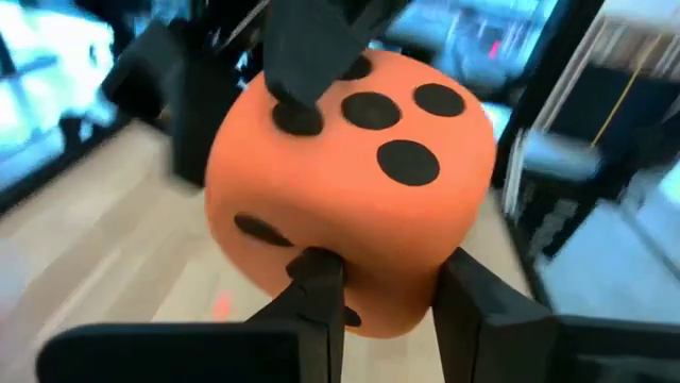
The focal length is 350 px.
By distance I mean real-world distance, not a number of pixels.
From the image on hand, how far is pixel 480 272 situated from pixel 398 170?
0.103ft

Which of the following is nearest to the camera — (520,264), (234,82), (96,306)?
(234,82)

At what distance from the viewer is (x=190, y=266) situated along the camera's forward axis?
1.300 ft

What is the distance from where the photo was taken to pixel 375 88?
10.8 centimetres

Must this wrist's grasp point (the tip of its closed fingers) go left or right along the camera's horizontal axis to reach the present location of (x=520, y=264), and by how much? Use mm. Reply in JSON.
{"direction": "right", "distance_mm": 239}

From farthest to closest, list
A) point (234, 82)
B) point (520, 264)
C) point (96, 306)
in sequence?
1. point (520, 264)
2. point (96, 306)
3. point (234, 82)

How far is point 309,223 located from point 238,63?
9.1 centimetres

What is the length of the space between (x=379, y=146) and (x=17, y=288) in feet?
1.421

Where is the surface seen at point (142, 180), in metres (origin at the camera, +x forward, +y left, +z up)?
(0.488, 0.285, 0.021)

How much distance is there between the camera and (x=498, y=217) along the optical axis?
54.9 centimetres

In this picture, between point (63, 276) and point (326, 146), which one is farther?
point (63, 276)

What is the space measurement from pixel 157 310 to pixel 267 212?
32.8 cm

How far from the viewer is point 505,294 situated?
0.230ft

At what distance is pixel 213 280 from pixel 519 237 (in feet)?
1.434

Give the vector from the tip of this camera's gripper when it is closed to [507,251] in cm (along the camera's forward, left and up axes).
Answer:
(38.7, -22.8, -6.2)

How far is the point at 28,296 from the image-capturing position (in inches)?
13.36

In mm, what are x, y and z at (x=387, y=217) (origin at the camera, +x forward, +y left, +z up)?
(83, -11, -5)

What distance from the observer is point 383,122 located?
0.325 feet

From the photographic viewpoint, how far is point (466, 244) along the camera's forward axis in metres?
0.494

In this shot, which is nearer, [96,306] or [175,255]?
[96,306]

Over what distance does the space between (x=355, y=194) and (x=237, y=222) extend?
0.129 ft

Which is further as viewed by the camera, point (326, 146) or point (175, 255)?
point (175, 255)

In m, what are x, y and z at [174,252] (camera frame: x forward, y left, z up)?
(0.406, 0.199, -0.068)

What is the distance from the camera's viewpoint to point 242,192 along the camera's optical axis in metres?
0.094

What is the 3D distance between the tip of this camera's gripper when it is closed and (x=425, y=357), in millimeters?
302

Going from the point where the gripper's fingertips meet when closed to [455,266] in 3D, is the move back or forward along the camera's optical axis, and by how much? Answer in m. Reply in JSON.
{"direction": "back", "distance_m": 0.024}

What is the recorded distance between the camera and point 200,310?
14.10 inches
